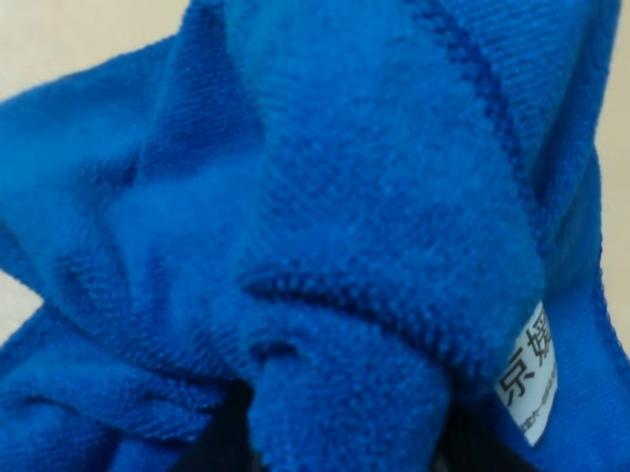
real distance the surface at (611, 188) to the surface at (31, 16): 21.9 centimetres.
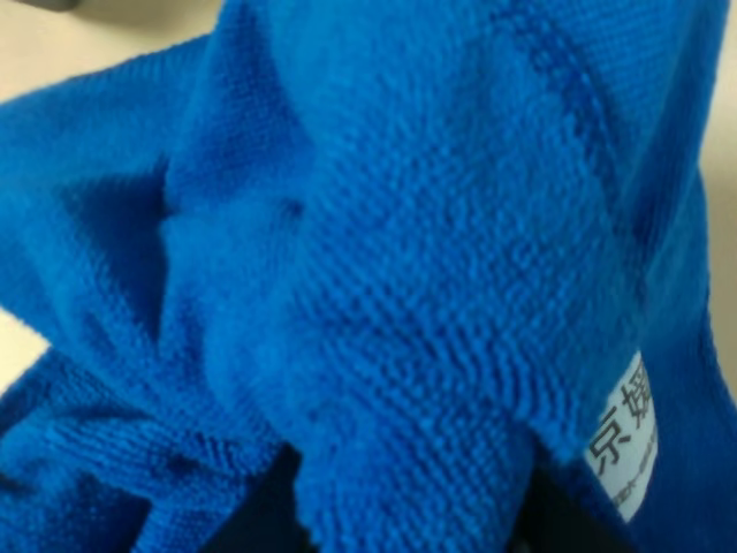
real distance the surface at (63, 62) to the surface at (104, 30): 2.6 centimetres.
